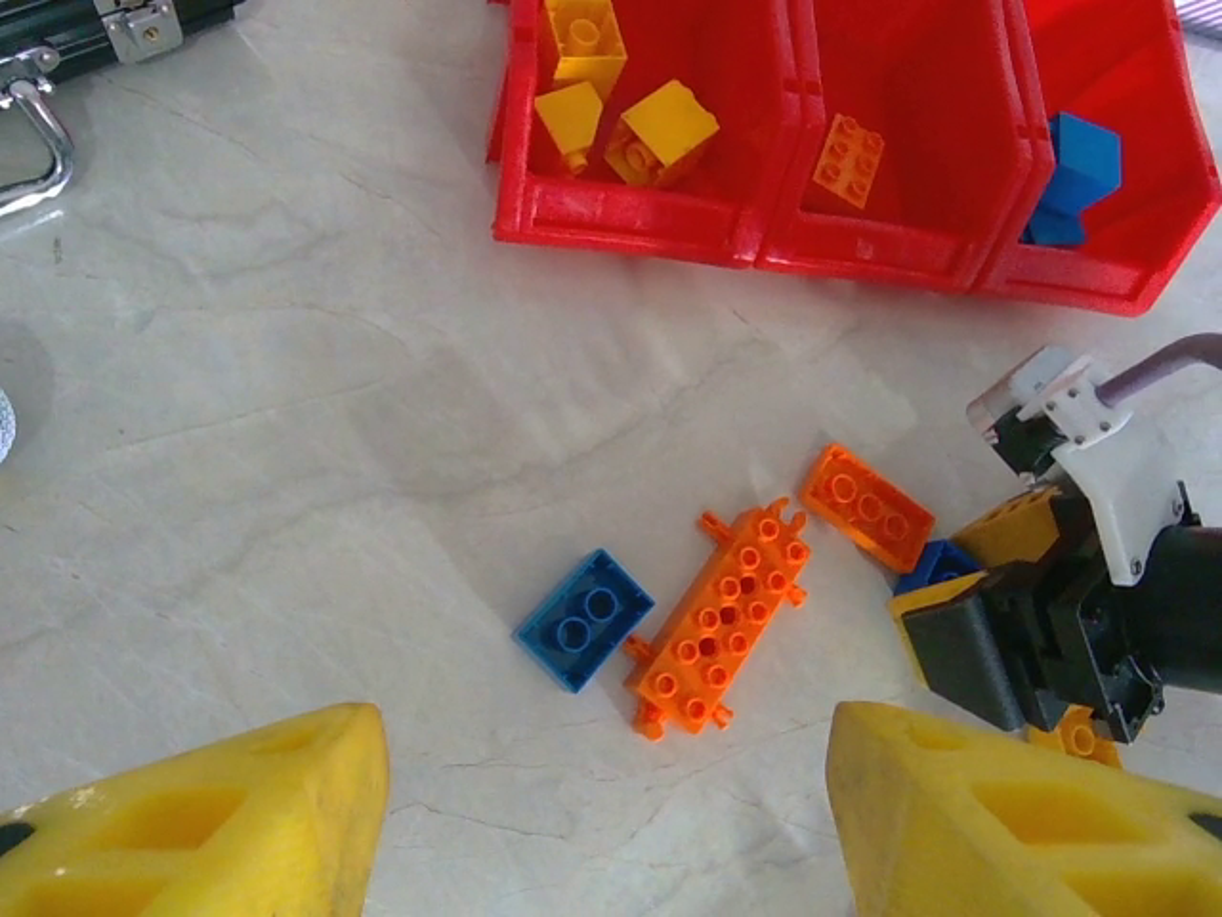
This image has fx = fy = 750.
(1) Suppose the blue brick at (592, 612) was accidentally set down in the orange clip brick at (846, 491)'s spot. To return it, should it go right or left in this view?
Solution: Left.
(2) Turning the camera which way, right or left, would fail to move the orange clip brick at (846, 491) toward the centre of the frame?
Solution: Left.
